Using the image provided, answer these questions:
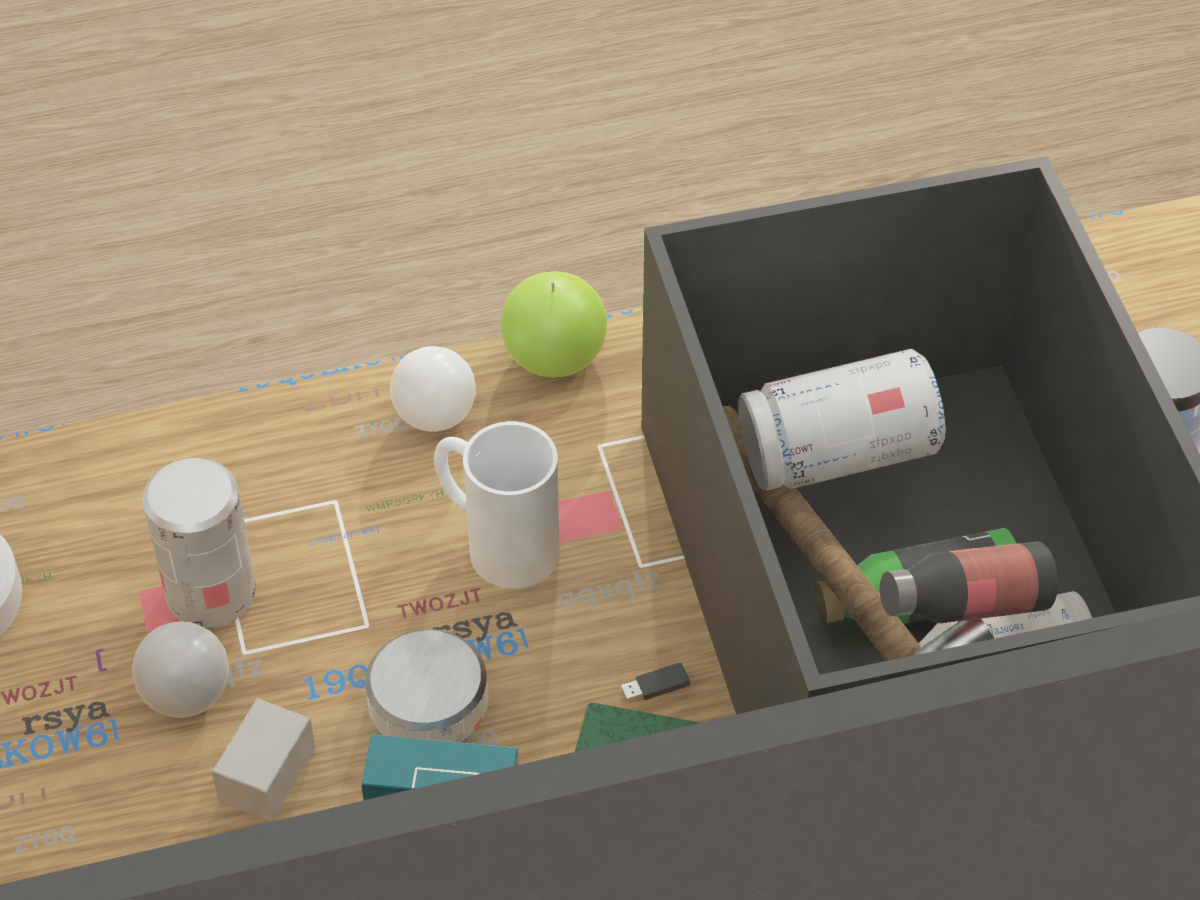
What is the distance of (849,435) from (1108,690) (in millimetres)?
657

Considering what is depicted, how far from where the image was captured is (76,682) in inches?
69.21

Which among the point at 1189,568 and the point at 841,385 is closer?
the point at 1189,568

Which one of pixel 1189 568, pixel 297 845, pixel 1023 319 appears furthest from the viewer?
pixel 1023 319

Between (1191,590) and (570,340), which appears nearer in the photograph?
(1191,590)

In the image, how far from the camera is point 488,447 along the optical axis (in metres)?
1.774

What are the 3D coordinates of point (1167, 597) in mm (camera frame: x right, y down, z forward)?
(387, 101, 1683)

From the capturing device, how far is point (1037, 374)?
1861mm

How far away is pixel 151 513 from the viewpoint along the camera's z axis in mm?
1701

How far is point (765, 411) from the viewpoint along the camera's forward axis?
5.721 ft

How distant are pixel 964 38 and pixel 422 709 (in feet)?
5.690

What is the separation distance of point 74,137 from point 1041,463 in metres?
1.591

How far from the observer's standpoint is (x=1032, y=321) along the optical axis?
1849 millimetres

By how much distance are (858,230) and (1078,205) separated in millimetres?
1273

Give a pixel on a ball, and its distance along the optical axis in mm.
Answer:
(180,669), 1692 mm

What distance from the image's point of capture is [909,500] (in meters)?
1.855

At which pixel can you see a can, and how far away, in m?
(427,687), 1.712 m

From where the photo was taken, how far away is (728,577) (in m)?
1.672

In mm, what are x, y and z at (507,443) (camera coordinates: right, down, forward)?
(-67, -5, 1778)
